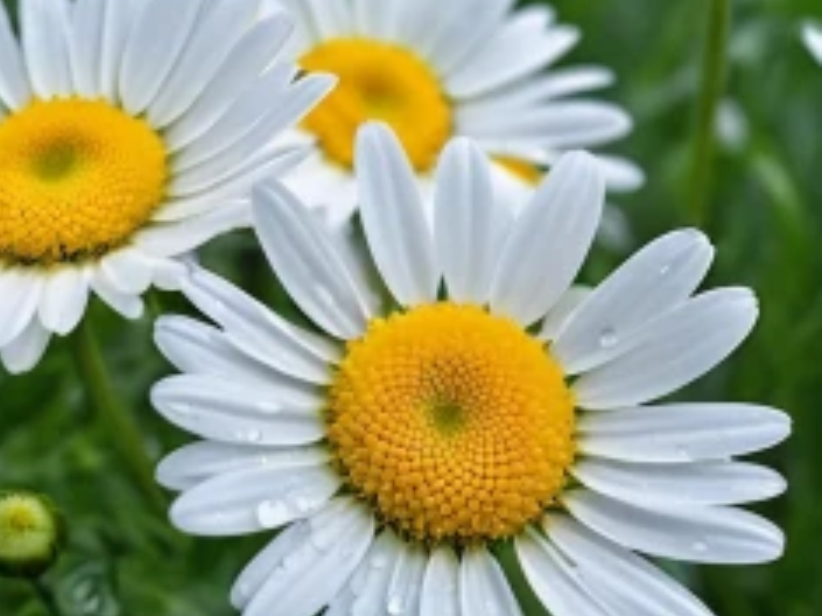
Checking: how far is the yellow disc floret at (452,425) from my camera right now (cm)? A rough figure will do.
27 cm, roughly.
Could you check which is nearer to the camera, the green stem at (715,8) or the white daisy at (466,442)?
The white daisy is closest.
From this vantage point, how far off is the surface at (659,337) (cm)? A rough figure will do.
The camera is 27 cm from the surface at (659,337).
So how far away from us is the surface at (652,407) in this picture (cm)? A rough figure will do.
Roughly 27 cm from the viewpoint.
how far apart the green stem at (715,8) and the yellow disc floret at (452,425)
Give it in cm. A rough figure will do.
That's roughly 6 cm.
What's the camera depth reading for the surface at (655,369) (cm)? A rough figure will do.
Looks like 27 cm.
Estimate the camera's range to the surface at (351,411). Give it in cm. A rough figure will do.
It's 27 cm away.
